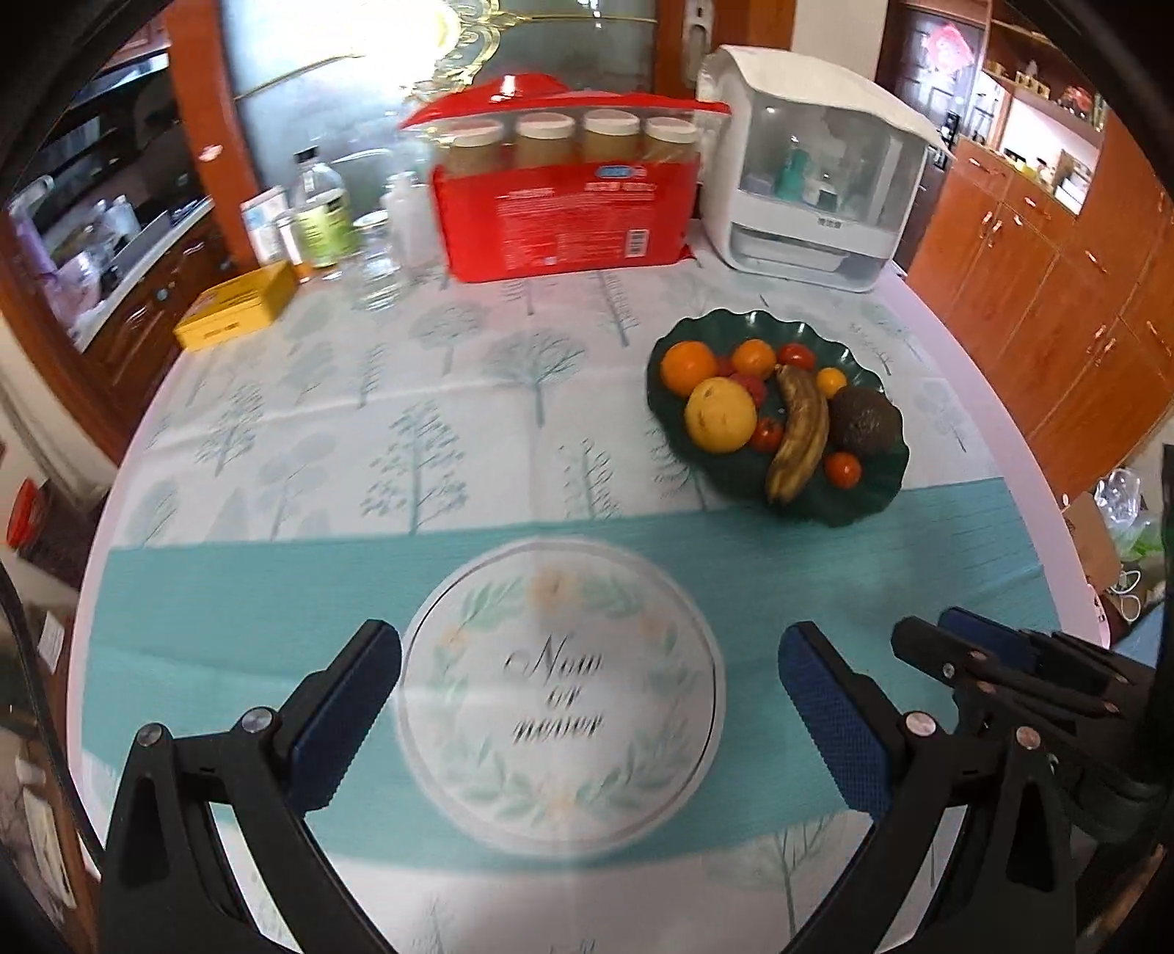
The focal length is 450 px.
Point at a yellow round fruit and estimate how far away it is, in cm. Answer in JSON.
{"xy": [719, 412], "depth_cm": 30.2}
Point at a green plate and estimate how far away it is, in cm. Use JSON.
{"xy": [739, 475], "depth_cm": 31.1}
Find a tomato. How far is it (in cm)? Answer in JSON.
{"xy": [841, 465], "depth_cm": 30.9}
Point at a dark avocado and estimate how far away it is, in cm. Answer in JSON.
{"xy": [866, 422], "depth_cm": 30.0}
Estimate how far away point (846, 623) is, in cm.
26.8
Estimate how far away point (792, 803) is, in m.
0.208
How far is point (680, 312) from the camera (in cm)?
44.3
